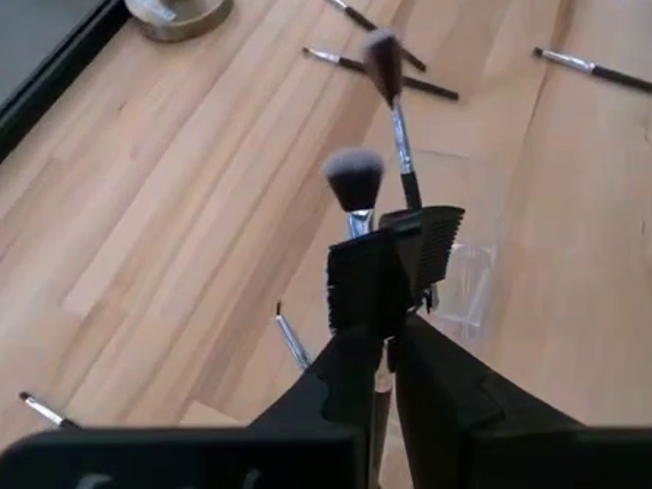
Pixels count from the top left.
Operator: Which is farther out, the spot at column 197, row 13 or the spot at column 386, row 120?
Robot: spot at column 197, row 13
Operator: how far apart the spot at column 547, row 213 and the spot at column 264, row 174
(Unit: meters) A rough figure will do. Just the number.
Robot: 0.20
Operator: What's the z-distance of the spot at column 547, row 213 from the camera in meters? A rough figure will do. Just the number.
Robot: 0.31
